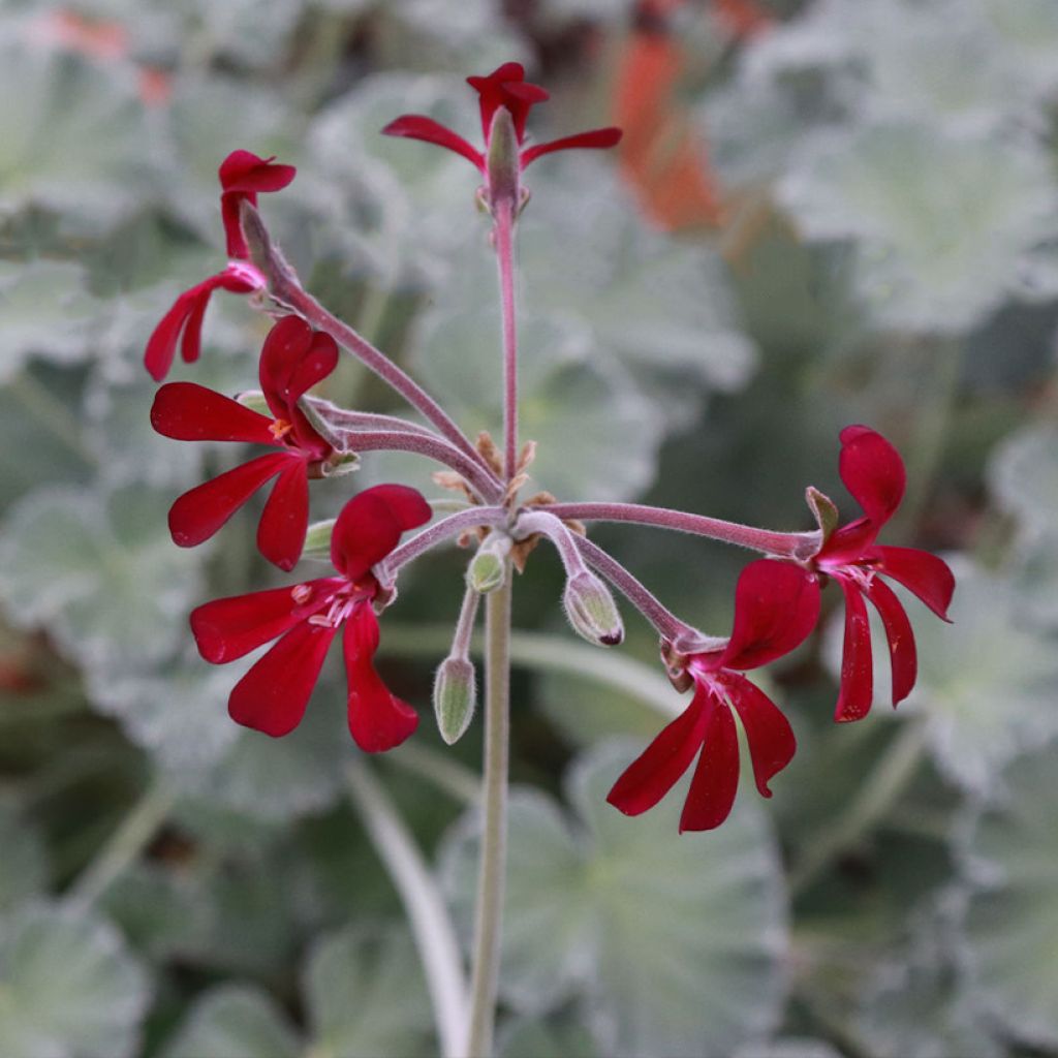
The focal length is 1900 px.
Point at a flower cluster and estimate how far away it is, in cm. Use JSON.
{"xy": [500, 514], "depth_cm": 17.2}
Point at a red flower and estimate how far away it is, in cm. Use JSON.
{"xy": [871, 562], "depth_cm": 17.0}
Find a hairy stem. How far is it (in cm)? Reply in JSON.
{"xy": [695, 527], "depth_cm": 16.8}
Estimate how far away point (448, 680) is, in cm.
17.3
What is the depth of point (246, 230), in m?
0.18
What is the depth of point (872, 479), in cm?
16.5
